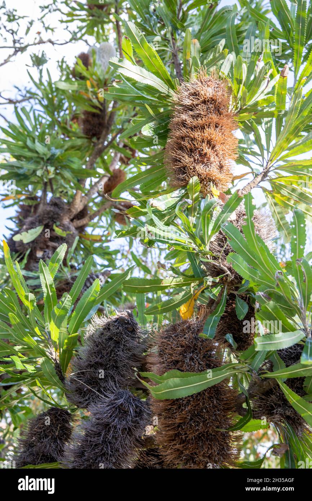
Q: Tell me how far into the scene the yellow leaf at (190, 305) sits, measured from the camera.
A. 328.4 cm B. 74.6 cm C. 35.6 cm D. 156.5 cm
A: B. 74.6 cm
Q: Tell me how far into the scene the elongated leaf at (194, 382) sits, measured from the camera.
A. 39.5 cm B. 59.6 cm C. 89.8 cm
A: B. 59.6 cm
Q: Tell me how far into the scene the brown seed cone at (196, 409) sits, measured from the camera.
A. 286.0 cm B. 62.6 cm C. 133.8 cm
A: B. 62.6 cm
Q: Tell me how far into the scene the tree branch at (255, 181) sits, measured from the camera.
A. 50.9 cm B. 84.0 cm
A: B. 84.0 cm
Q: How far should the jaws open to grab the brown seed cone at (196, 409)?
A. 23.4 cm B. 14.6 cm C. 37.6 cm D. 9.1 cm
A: D. 9.1 cm
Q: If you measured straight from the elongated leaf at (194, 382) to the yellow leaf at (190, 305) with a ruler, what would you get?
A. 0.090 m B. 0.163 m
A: B. 0.163 m
